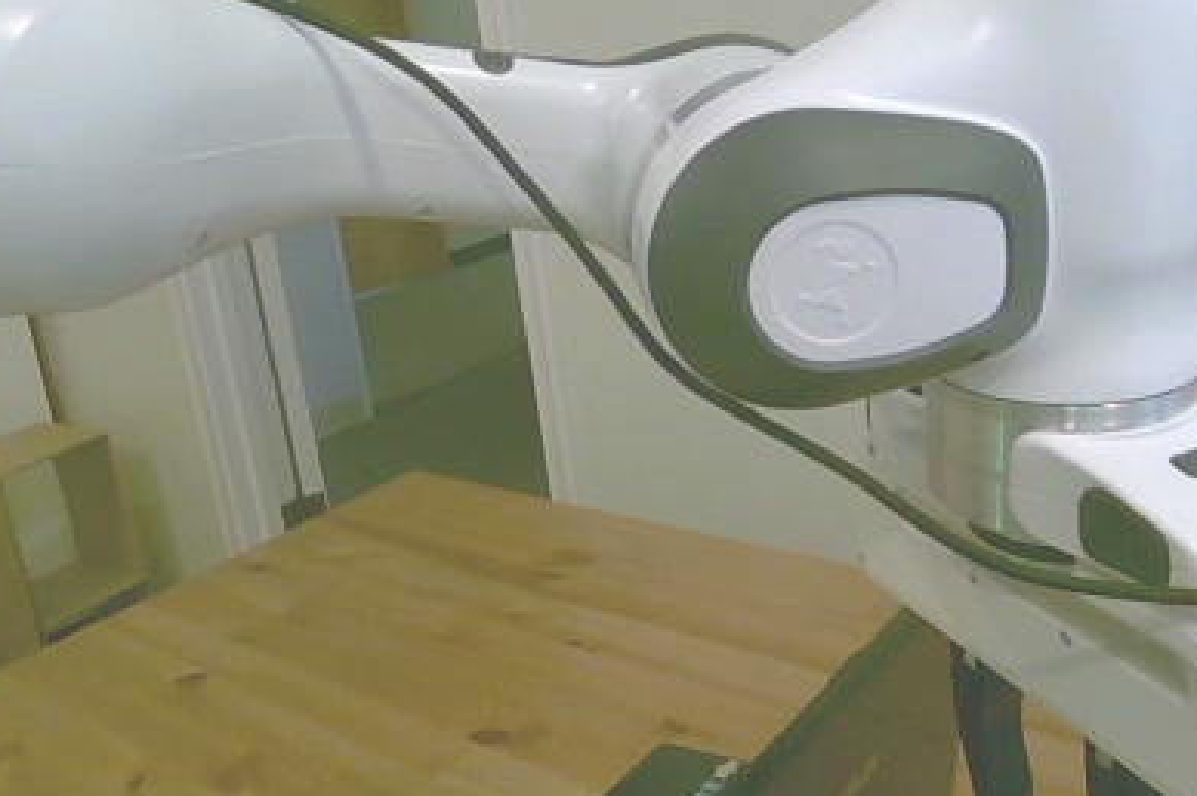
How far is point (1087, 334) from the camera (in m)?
0.347
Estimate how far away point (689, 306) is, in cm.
32.8
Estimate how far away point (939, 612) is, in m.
0.458
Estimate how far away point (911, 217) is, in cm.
31.3
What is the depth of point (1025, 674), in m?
0.418
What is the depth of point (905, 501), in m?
0.467
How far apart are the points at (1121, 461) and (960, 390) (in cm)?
5.0
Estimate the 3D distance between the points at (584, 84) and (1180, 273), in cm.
20.3
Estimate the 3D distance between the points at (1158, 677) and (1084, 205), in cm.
14.3
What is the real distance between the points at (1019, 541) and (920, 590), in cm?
8.4
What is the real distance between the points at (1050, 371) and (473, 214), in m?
0.200
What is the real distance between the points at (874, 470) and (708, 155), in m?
0.201
